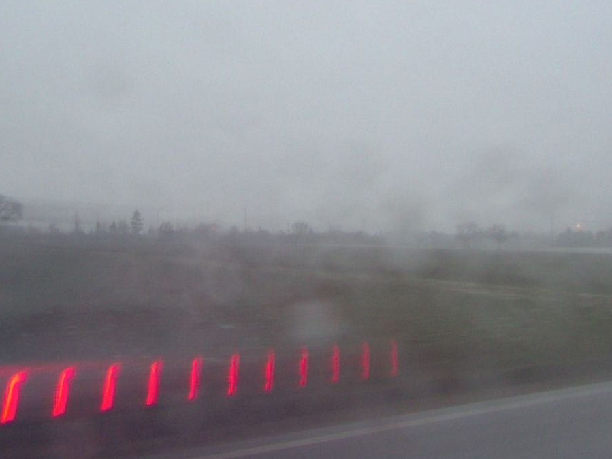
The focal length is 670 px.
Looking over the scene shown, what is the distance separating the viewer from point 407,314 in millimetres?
2996

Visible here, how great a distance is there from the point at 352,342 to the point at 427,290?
599 mm

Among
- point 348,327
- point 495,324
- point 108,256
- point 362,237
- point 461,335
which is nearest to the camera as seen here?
point 108,256

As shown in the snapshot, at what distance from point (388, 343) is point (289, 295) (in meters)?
0.48

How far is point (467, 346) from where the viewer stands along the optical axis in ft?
10.2

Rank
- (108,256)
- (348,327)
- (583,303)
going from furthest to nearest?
(583,303), (348,327), (108,256)

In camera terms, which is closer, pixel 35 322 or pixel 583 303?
pixel 35 322

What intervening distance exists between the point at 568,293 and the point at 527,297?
242cm

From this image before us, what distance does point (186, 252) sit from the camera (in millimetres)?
2301

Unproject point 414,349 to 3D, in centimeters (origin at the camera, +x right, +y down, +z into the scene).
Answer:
(44, 47, 281)

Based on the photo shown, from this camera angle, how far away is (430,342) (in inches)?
111

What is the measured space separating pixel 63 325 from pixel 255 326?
0.95 meters

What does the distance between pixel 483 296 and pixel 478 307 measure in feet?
13.4

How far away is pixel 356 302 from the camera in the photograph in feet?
8.51

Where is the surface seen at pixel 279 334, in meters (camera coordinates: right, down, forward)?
(-0.11, 0.39, 2.58)

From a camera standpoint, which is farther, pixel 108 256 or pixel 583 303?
pixel 583 303

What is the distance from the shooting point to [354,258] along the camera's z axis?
2.78m

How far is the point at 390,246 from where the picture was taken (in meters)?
3.08

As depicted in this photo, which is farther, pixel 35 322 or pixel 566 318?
pixel 566 318

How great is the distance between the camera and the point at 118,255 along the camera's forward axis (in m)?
2.16

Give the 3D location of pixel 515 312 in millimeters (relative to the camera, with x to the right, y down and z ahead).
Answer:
(8039, 3076, 26749)

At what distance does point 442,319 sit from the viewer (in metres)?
3.04

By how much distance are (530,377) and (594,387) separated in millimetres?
966
